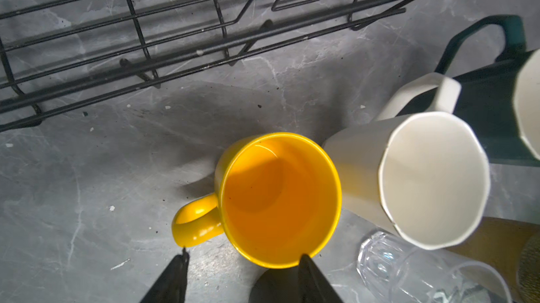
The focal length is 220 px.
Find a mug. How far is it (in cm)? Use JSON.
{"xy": [413, 166], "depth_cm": 18.9}
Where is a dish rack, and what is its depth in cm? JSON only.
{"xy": [221, 1], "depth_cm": 23.2}
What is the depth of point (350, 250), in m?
0.252
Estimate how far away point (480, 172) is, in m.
0.148
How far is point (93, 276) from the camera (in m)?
0.210
